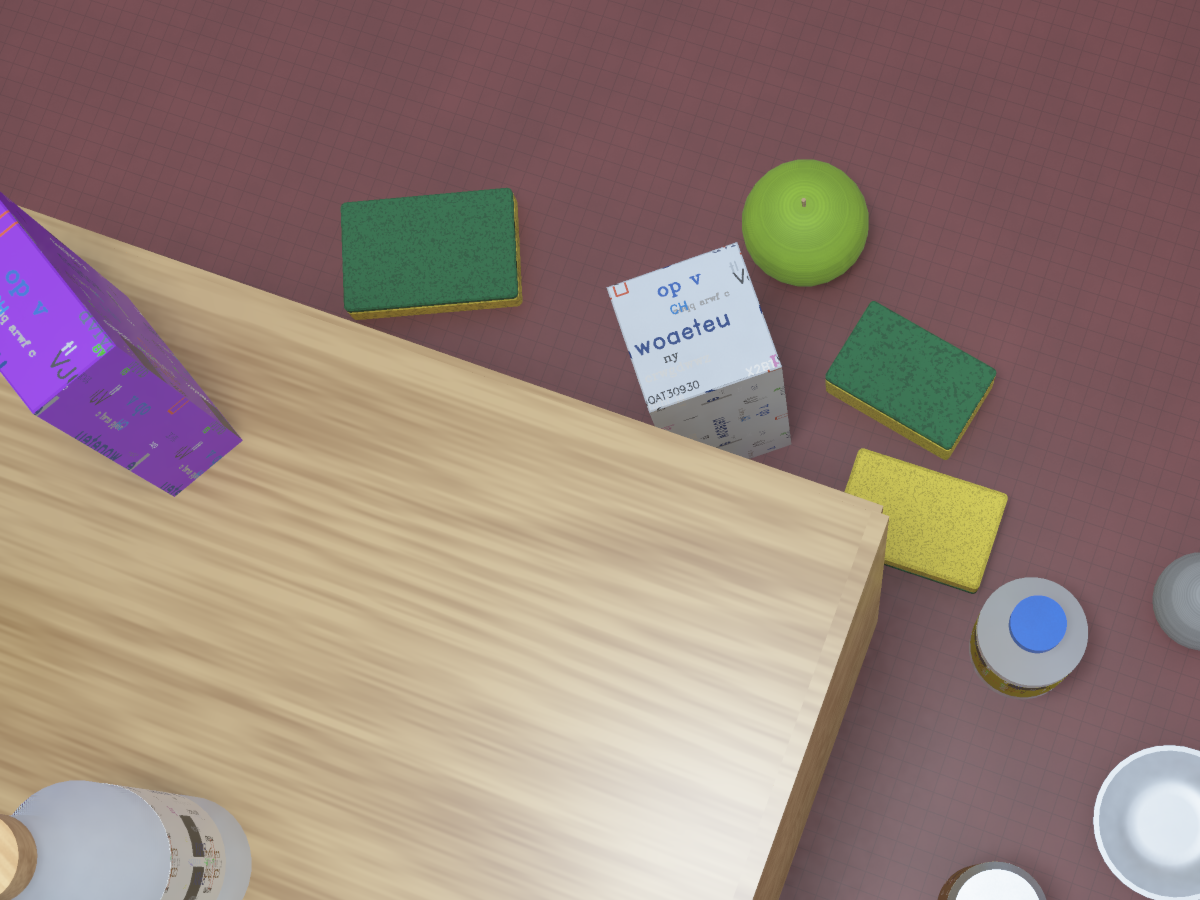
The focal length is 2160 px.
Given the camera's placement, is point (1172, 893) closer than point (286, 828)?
No

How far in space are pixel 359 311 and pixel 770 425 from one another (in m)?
0.28

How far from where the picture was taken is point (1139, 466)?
129.8 cm

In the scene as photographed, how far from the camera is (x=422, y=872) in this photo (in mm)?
924

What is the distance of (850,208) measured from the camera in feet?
4.22

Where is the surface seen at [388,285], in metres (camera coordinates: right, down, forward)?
(-0.132, -0.103, 1.348)

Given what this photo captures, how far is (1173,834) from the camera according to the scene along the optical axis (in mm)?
1249

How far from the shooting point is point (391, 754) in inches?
36.85

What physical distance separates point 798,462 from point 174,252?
42.5 cm

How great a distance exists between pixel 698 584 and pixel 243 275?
1.812ft

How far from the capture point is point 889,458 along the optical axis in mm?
1291

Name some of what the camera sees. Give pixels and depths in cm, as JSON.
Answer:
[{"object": "box", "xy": [705, 353], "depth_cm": 113.3}]

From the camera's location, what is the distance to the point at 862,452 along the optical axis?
4.241ft

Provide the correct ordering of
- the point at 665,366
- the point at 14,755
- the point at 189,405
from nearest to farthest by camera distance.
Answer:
the point at 189,405 → the point at 14,755 → the point at 665,366

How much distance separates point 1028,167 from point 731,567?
1.674 feet

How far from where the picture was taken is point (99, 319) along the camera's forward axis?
0.82m

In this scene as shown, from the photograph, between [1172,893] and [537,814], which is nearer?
[537,814]

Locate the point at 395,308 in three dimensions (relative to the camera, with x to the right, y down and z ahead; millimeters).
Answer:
(-128, -88, 1348)
